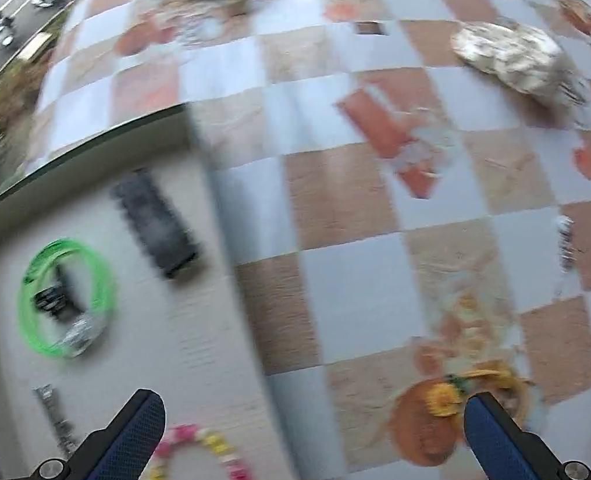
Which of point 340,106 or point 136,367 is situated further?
point 340,106

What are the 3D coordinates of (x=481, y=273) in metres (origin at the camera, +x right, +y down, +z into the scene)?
(0.115, 0.018, 0.201)

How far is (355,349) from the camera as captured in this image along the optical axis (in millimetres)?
192

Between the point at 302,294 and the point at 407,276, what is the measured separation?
0.063 meters

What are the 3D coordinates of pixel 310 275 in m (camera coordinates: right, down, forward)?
(0.009, 0.020, 0.207)

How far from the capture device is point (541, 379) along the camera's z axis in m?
0.177

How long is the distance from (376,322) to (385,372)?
2.9 centimetres

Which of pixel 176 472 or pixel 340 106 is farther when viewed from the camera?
pixel 340 106

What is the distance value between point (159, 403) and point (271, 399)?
3.59 inches

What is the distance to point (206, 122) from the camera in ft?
0.804

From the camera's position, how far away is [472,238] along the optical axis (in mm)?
208

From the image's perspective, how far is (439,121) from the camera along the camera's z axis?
0.237 metres

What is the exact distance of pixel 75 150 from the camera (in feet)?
0.672

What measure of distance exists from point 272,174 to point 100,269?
4.92 inches

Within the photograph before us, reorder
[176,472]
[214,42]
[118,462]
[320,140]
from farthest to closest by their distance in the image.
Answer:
[214,42], [320,140], [176,472], [118,462]

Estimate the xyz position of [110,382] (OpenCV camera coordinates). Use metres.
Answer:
(-0.116, 0.083, 0.187)

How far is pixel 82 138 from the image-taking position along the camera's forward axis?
0.819ft

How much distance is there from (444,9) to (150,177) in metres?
0.311

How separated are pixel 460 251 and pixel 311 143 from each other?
0.390 ft

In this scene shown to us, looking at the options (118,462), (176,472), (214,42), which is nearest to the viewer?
(118,462)

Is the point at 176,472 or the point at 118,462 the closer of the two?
the point at 118,462

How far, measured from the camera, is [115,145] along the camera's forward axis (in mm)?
215

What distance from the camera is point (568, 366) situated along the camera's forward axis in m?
0.177
